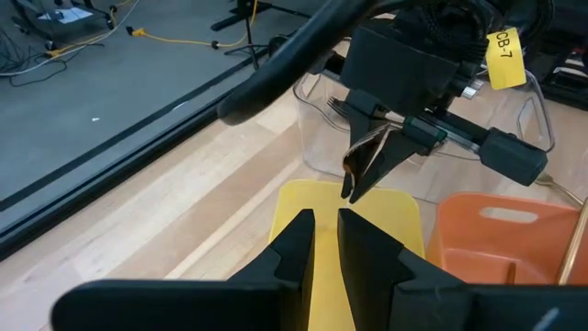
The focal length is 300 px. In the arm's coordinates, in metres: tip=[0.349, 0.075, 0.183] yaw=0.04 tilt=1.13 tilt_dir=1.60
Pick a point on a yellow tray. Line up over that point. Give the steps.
Yellow tray: pixel (387, 207)
Going straight down, the gripper lands: below the image
Gap right in the image ≈ 0.082 m
Gap up in the image ≈ 0.117 m
Image right, in the arm's axes = (cos(yaw), sin(yaw)) = (cos(0.04), sin(0.04)) = (0.999, 0.040)
Image up, in the arm's axes = (-sin(yaw), cos(yaw)) = (-0.040, 0.999)
Move = gap right × image right + gap up × image up = 0.082 × (0.999, 0.040) + 0.117 × (-0.040, 0.999) = (0.077, 0.120) m
Goal = tip + move = (0.349, 0.075) + (0.077, 0.120) = (0.426, 0.195) m
Length of the move = √(0.077² + 0.120²) = 0.143 m
Lined up to begin with (within 0.02 m)? 0.143 ≥ 0.02, so no
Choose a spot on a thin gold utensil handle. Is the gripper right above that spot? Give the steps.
Thin gold utensil handle: pixel (566, 268)
Going straight down, the gripper lands: below the image
Gap right in the image ≈ 0.201 m
Gap up in the image ≈ 0.044 m
Image right, in the arm's axes = (cos(yaw), sin(yaw)) = (cos(0.04), sin(0.04)) = (0.999, 0.040)
Image up, in the arm's axes = (-sin(yaw), cos(yaw)) = (-0.040, 0.999)
Move = gap right × image right + gap up × image up = 0.201 × (0.999, 0.040) + 0.044 × (-0.040, 0.999) = (0.199, 0.052) m
Goal = tip + move = (0.349, 0.075) + (0.199, 0.052) = (0.548, 0.127) m
Length of the move = √(0.199² + 0.052²) = 0.206 m
Lined up (within 0.02 m)? 0.206 ≥ 0.02, so no
